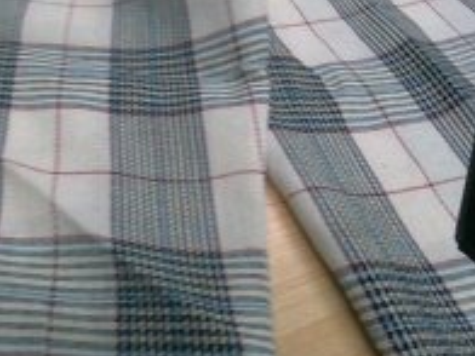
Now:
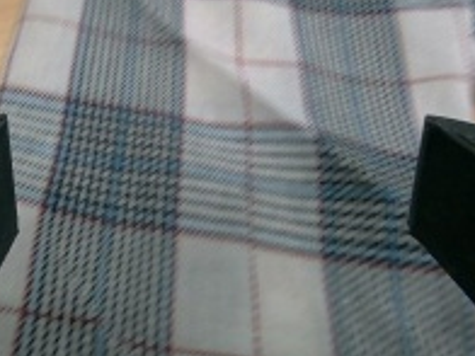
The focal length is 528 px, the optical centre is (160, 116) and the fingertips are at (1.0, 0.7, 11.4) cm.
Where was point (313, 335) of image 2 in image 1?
out of view
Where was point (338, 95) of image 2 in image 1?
[142, 200]
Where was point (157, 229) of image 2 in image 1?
out of view
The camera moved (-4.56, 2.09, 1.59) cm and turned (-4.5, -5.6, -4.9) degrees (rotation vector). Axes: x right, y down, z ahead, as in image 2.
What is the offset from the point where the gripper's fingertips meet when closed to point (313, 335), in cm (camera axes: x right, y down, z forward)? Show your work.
In image 1: out of view, so can't triangulate
Depth by eye ≈ 12.4 cm
Right of the camera = (x − centre x) × depth / focal length = (313 − 160) × 12.4 / 528 = 3.6 cm
Down from the camera = (y − centre y) × depth / focal length = (335 − 116) × 12.4 / 528 = 5.1 cm
From the fingertips = (right, down, depth) − fingertips = (3.6, 5.1, 12.4) − (1.0, 0.7, 11.4) = (2.6, 4.4, 1.0) cm
Would the fingertips close on that exact spot? no
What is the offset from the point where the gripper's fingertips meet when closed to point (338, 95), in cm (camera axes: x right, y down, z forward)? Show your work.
In image 1: (142, 200)
Lens distortion: small
Without the rotation = (142, 200) rotated by (4.5, 5.6, 4.9) degrees = (188, 158)
Disparity in x = 188 − 338 = -150 px
Pixels from centre = 188 − 160 = 28 px
Depth = (focal length × move right − pixels from centre × move ahead) / disparity = (528 × (-4.56) − 28 × 1.59) / (-150) = (-2407.68 − 44.52) / (-150) = -2452.2 / (-150) = 16.3 cm
Right of the camera = (x − centre x) × depth / focal length = (338 − 160) × 16.3 / 528 = 5.5 cm
Down from the camera = (y − centre y) × depth / focal length = (95 − 116) × 16.3 / 528 = -0.6 cm
From the fingertips = (right, down, depth) − fingertips = (5.5, -0.6, 16.3) − (1.0, 0.7, 11.4) = (4.5, -1.3, 4.9) cm
Would the fingertips close on that exact spot? no
